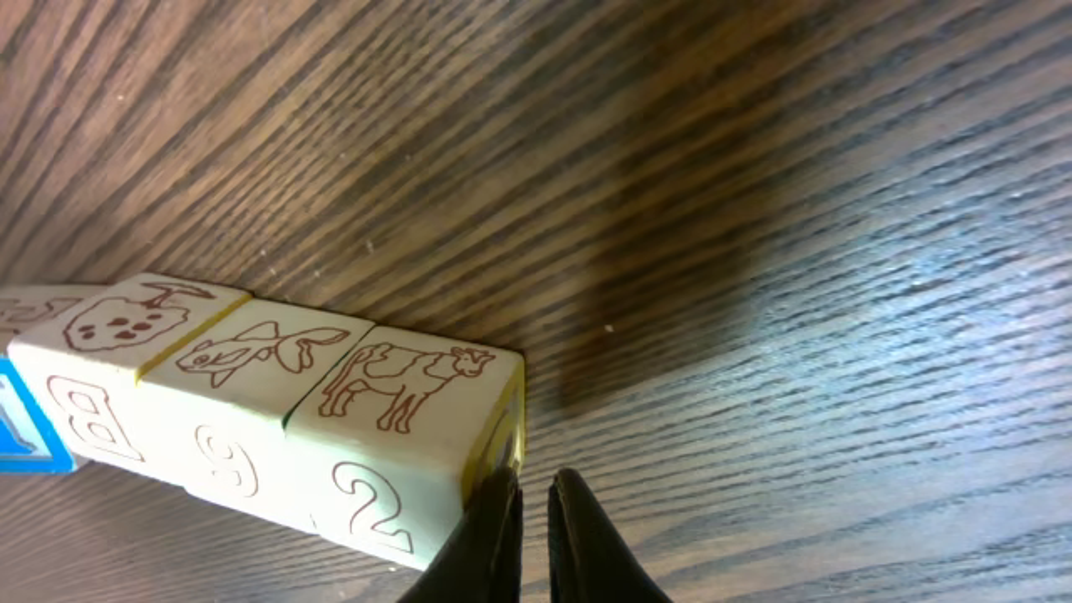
The real width of the small pale block at x=407, y=424 is roughly 1.7 inches.
The distance between the camera and the fish drawing comes out to 3.8 inches.
